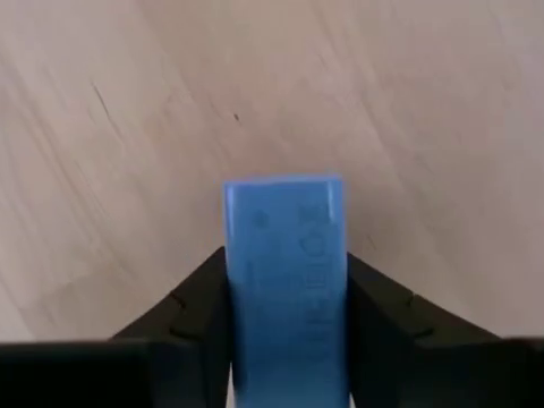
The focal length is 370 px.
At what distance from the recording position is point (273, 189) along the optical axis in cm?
8.2

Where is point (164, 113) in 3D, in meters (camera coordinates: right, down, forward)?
(-0.035, -0.029, 0.117)

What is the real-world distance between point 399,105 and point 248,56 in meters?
0.050

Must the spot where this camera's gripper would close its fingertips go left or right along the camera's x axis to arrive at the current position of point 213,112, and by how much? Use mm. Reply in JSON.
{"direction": "left", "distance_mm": 23}

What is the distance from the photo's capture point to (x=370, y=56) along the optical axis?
115 mm

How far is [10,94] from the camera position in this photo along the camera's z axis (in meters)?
0.116

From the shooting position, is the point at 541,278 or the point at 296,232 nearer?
the point at 296,232

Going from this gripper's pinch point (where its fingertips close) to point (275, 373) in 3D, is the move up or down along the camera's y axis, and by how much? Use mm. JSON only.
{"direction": "down", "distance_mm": 20}

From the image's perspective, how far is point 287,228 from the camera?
0.269 feet

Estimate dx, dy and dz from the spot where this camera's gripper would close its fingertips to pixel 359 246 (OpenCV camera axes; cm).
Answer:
(2.4, -0.4, 1.2)

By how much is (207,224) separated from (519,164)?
3.95 inches

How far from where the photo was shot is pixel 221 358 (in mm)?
74

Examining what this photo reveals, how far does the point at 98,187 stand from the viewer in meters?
0.120

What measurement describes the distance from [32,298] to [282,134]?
105 millimetres

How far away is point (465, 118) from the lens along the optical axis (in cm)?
11.7

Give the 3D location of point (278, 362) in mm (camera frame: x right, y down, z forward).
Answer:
(1, 35, 82)

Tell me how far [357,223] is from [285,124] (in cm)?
4.0

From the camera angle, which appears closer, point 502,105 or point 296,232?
point 296,232

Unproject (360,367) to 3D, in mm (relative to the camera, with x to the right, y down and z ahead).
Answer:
(19, 35, 80)

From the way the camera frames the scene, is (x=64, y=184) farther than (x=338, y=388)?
Yes

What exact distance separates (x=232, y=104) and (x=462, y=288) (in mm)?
96

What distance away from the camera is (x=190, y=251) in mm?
122

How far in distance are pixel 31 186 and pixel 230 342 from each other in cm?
9.0

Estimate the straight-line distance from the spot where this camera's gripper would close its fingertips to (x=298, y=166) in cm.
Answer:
3.2

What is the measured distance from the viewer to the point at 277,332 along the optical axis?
0.269 ft
